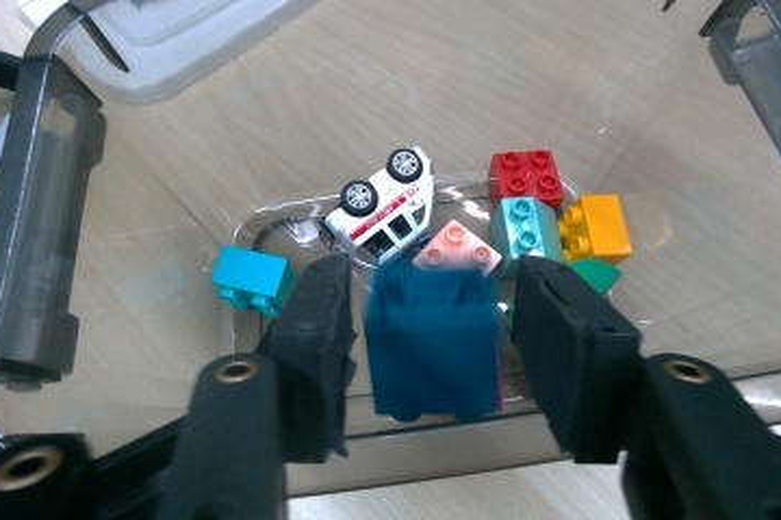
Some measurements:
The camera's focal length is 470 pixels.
If the white toy car at 376,222 and the blue block at 252,276 are sorted by x with reverse=True, which ends up last, the blue block at 252,276 or the white toy car at 376,222?
A: the blue block
B: the white toy car
Answer: A
Measuring horizontal pixel position from the image's left edge, is the white toy car at 376,222 farther from that edge than the blue block at 252,276?
A: no
B: yes
Answer: B
